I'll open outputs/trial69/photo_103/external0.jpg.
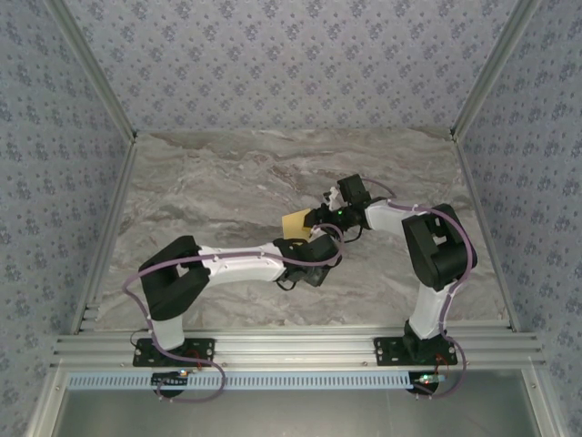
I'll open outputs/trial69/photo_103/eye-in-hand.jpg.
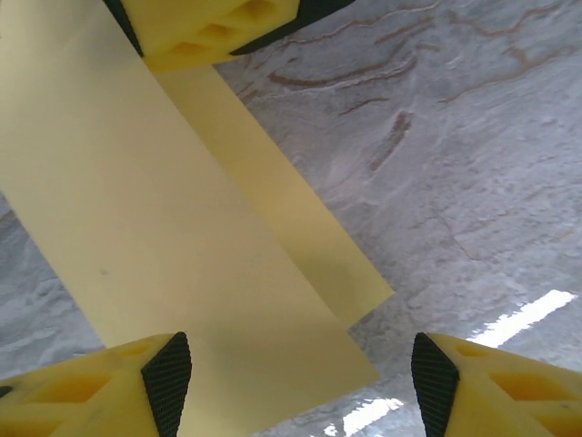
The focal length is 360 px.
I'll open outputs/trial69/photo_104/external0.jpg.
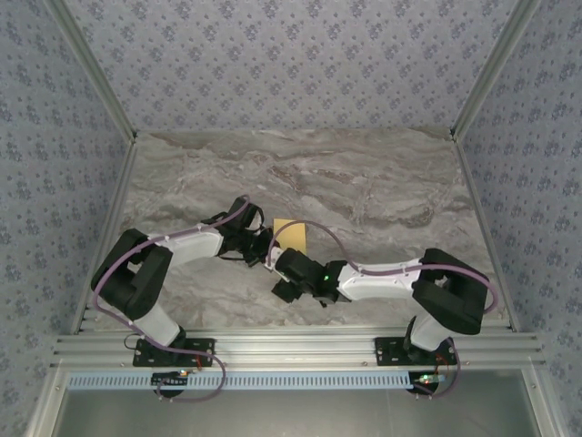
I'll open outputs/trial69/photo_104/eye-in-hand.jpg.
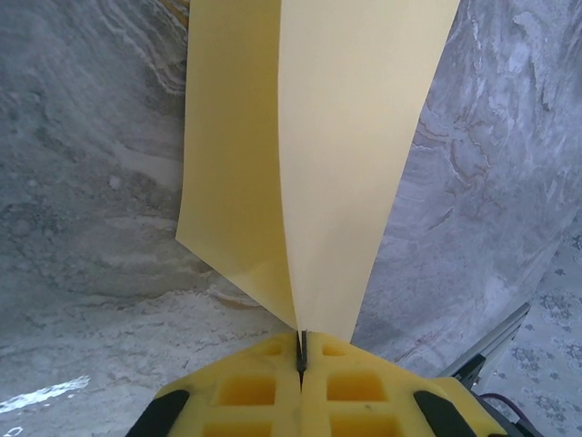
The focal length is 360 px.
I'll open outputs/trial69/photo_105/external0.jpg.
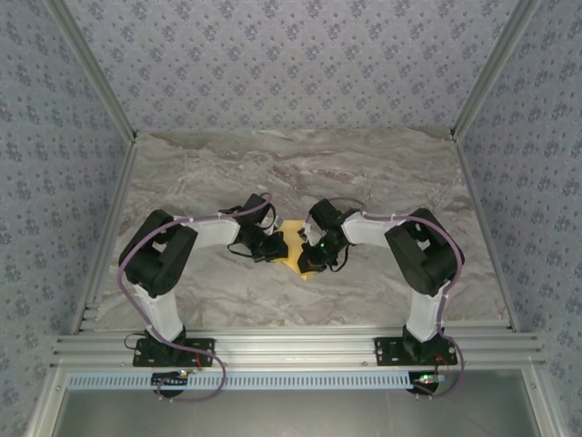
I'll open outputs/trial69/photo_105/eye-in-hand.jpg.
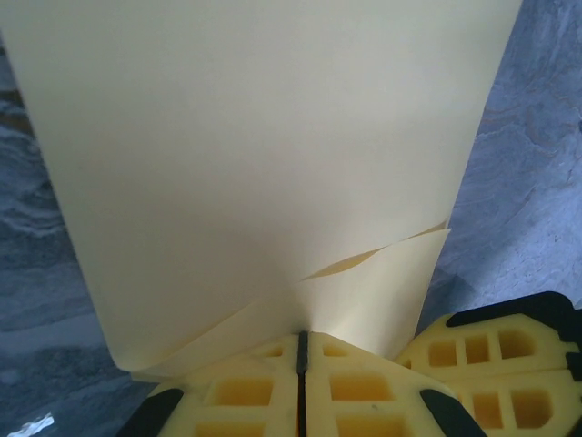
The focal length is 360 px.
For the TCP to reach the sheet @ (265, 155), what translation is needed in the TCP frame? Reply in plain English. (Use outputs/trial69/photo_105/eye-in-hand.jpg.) 7 mm left, 54 mm up and 6 mm back from the fingertips.
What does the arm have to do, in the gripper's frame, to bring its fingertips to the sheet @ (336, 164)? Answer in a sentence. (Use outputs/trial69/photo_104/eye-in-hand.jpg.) The move is 10 mm right, 41 mm up and 32 mm forward.
